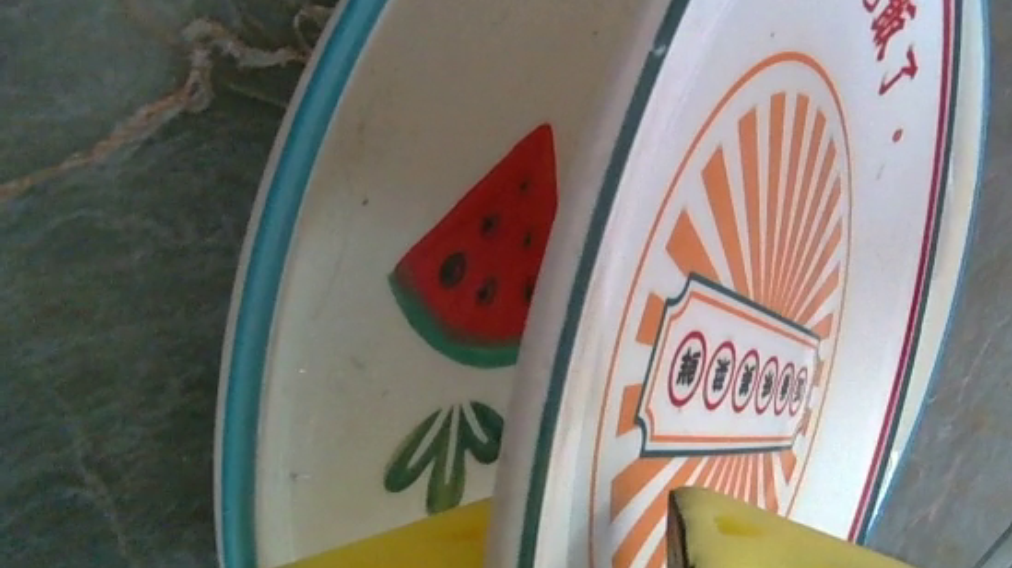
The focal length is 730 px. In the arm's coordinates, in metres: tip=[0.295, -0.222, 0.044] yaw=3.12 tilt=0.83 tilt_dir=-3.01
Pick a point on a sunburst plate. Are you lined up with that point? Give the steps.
Sunburst plate: pixel (775, 277)
Spot straight below the gripper: (590, 528)
Error right in the image ≈ 0.061 m
Error up in the image ≈ 0.014 m
Image right, in the arm's axes = (cos(yaw), sin(yaw)) = (cos(3.12), sin(3.12)) = (-1.000, 0.022)
Image up, in the arm's axes = (-sin(yaw), cos(yaw)) = (-0.022, -1.000)
Move = error right × image right + error up × image up = 0.061 × (-1.000, 0.022) + 0.014 × (-0.022, -1.000) = (-0.061, -0.013) m
Goal = tip + move = (0.295, -0.222) + (-0.061, -0.013) = (0.234, -0.235) m
Distance to move = √((-0.061)² + (-0.013)²) = 0.062 m
Lined up (within 0.02 m)? 0.062 ≥ 0.02, so no
